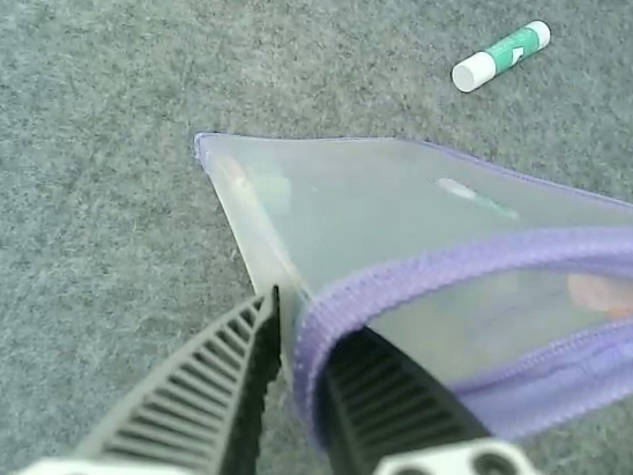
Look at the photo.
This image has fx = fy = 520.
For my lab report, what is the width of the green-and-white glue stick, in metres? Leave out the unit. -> 0.02
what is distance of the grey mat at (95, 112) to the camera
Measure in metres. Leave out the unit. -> 0.28
